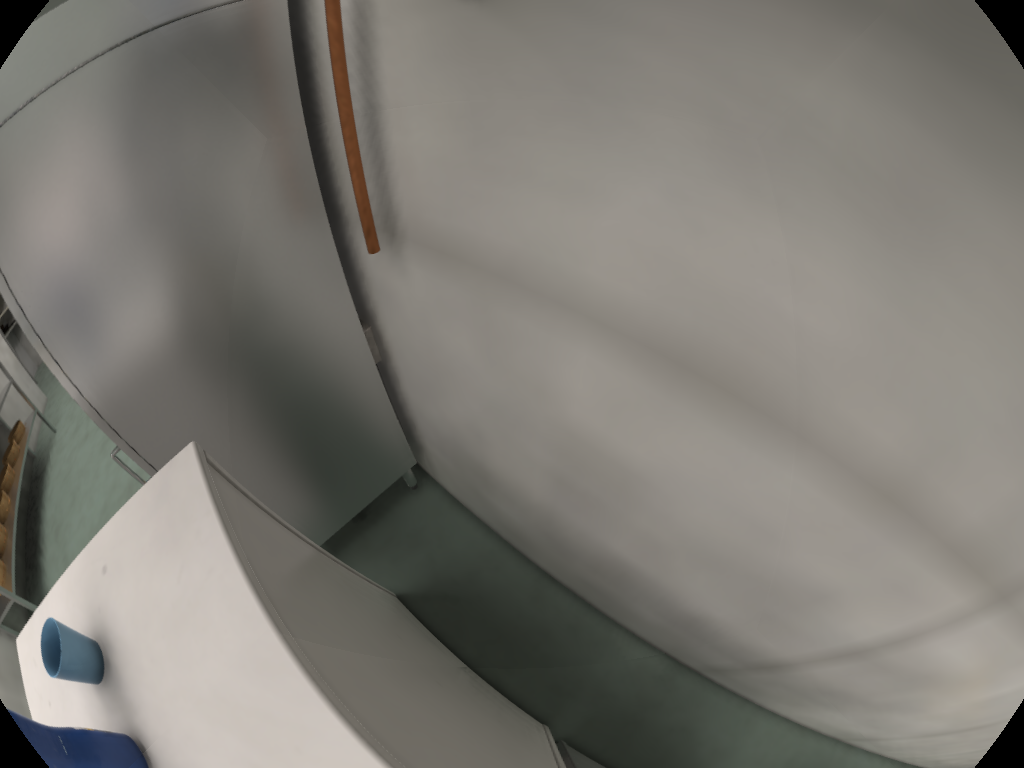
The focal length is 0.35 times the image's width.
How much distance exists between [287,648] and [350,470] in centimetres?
70.7

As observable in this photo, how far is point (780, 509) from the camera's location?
0.272 metres

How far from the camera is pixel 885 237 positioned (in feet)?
0.367

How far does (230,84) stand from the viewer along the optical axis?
0.828 ft

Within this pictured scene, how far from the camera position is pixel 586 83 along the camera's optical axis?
0.182m

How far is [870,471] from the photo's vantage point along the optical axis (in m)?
0.181

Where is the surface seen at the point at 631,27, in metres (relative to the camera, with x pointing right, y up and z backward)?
(0.073, 0.218, -0.135)

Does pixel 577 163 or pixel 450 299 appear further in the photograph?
pixel 450 299

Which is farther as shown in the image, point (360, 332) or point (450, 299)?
point (360, 332)

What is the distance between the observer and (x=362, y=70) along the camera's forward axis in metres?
0.290

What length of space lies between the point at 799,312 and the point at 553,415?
1.040 feet

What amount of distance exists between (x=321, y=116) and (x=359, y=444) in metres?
0.711

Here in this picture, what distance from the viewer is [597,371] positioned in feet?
1.156

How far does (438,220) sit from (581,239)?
0.188 metres

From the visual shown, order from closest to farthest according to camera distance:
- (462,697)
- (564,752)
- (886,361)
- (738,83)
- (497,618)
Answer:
(738,83) < (886,361) < (462,697) < (564,752) < (497,618)

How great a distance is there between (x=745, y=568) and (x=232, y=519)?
59.7 cm

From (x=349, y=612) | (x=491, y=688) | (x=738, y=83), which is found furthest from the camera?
(x=491, y=688)

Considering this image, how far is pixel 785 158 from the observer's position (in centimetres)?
13.4

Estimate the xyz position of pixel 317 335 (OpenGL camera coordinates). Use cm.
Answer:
(-35.8, 8.9, -59.8)

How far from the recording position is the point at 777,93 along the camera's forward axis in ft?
0.367

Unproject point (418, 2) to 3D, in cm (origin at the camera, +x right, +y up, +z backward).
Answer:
(-8.6, 35.3, -19.2)

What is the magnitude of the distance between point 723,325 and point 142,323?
2.254 ft

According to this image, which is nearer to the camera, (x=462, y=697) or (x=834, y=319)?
(x=834, y=319)
